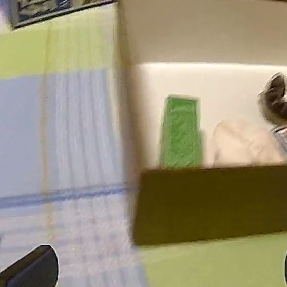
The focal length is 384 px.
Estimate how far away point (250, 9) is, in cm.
42.4
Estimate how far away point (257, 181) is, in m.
0.263
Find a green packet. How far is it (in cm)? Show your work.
Position in the image: (180, 132)
Edge pixels: (160, 132), (200, 132)
Span in the image = 200 − 160 = 40 px
Real span ≈ 3.5 cm
Distance = focal length × real span / span in the image = 384 × 3.5 / 40 = 33.6 cm
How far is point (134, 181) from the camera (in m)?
0.282
